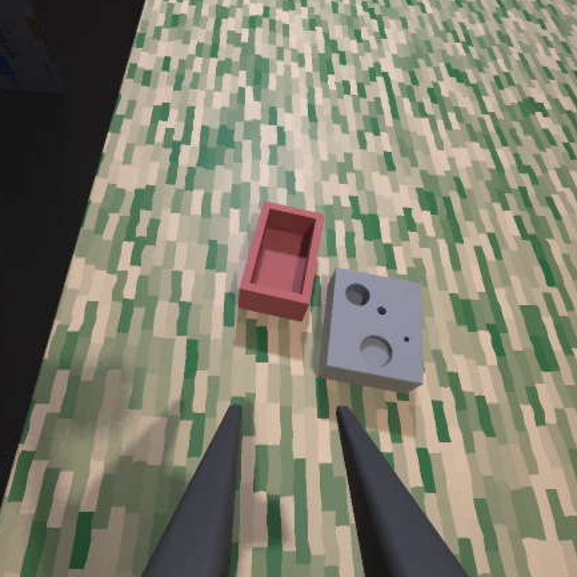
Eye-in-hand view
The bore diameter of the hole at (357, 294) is 0.02m.
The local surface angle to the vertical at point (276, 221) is 0°.
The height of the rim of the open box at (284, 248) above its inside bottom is 0.03m.
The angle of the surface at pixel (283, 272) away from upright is 90°.
